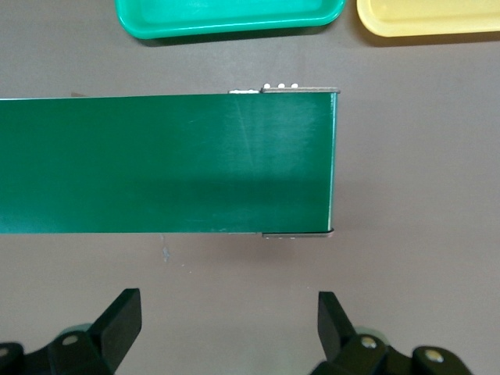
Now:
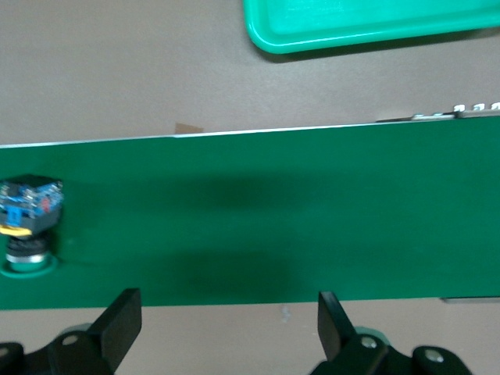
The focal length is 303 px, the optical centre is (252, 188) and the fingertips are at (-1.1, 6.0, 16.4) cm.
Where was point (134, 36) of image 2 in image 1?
[32, 17]
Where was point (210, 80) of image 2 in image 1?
[97, 57]
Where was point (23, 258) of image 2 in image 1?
out of view
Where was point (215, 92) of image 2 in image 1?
[101, 68]
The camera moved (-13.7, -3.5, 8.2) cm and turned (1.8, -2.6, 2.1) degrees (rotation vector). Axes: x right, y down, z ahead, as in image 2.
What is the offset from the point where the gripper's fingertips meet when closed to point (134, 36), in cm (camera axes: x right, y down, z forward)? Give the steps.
In image 1: (32, 17)
Lens distortion: small
Corrected for the turn = (32, 17) rotated by (-1.8, 2.6, -2.1) degrees = (50, 42)
Parallax in x = 50 - 134 = -84 px
Pixels from centre = 50 - 252 = -202 px
Depth = (focal length × move right - pixels from centre × move ahead) / parallax = (303 × (-13.7) - (-202) × 8.2) / (-84) = (-4151.1 - (-1656.4)) / (-84) = -2494.7 / (-84) = 29.7 cm
Right of the camera ≈ -11.6 cm
Down from the camera ≈ -15.2 cm
Offset = (right, down, depth) - fingertips = (-11.6, -15.2, 29.7) - (-1.1, 6.0, 16.4) = (-10.5, -21.2, 13.3) cm
If I closed now, would that point be between the fingertips? no
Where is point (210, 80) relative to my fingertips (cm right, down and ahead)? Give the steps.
In image 1: (97, 57)
Lens distortion: small
Corrected for the turn = (97, 57) rotated by (-1.8, 2.6, -2.1) degrees = (111, 76)
Parallax in x = 111 - 210 = -99 px
Pixels from centre = 111 - 252 = -141 px
Depth = (focal length × move right - pixels from centre × move ahead) / parallax = (303 × (-13.7) - (-141) × 8.2) / (-99) = (-4151.1 - (-1156.2)) / (-99) = -2994.9 / (-99) = 30.3 cm
Right of the camera = (x - centre x) × depth / focal length = (210 - 252) × 30.3 / 303 = -4.2 cm
Down from the camera = (y - centre y) × depth / focal length = (80 - 188) × 30.3 / 303 = -10.8 cm
Offset = (right, down, depth) - fingertips = (-4.2, -10.8, 30.3) - (-1.1, 6.0, 16.4) = (-3.1, -16.8, 13.9) cm
If I closed now, would that point be between the fingertips? no
